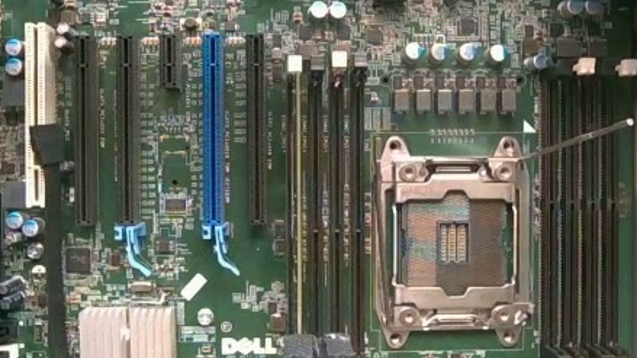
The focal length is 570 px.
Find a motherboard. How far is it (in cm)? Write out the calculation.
Position in the image: (273, 113)
Opposite edges: (3, 202), (632, 181)
Apparent size = sqrt((632 - 3)^2 + (202 - 181)^2) = 629 px
Physical size ≈ 30.9 cm
Depth = focal length * physical size / apparent size = 570 * 30.9 / 629 = 28.0 cm
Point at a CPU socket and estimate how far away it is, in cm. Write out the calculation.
Position in the image: (453, 222)
Opposite edges: (451, 157), (454, 330)
Apparent size = sqrt((454 - 451)^2 + (330 - 157)^2) = 173 px
Physical size ≈ 8.3 cm
Depth = focal length * physical size / apparent size = 570 * 8.3 / 173 = 27.3 cm
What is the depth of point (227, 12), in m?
0.278
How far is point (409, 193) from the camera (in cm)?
27.4
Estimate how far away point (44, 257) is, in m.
0.278
